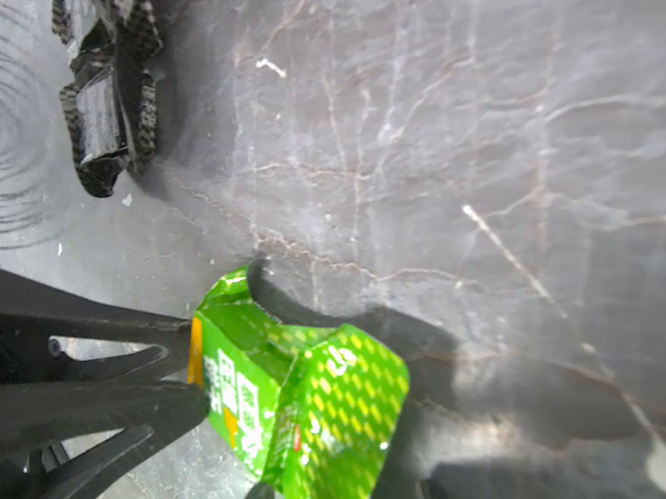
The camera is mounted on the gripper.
> Side offset from my fingertips to the green packet at x=307, y=389?
1.0 centimeters to the left
> Give the along-axis distance from the fingertip plane to the green packet at x=307, y=389.
1.7 centimeters
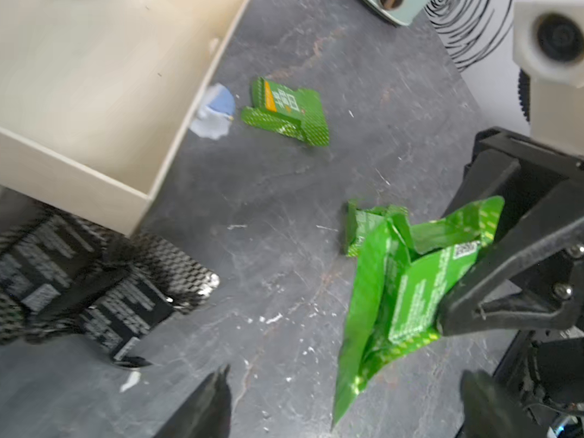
> Side offset from my fingertips to the green packet at x=285, y=110?
A) 5.8 centimeters to the right
B) 5.8 centimeters to the left
B) 5.8 centimeters to the left
> Give the along-axis distance from the fingertip plane to the green packet at x=285, y=110.
A) 28.2 centimeters
B) 18.5 centimeters
A) 28.2 centimeters
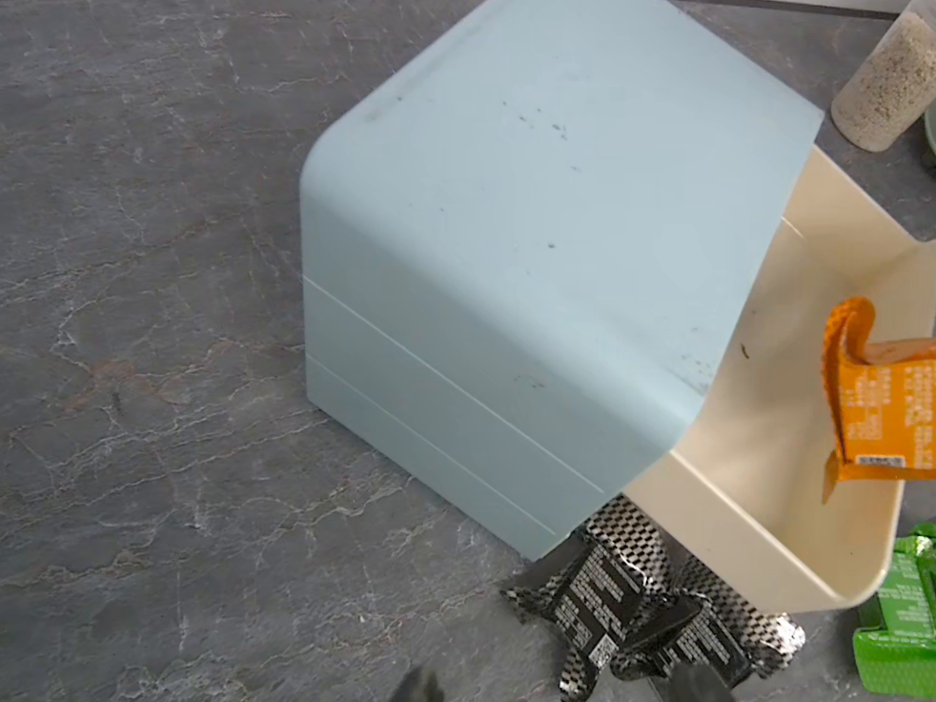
> Side offset from my fingertips to the green packet at x=909, y=663?
A) 18.5 centimeters to the left
B) 18.5 centimeters to the right
B) 18.5 centimeters to the right
> Give the along-axis distance from the fingertip plane to the green packet at x=909, y=663.
A) 8.5 centimeters
B) 31.1 centimeters
C) 16.3 centimeters
C) 16.3 centimeters
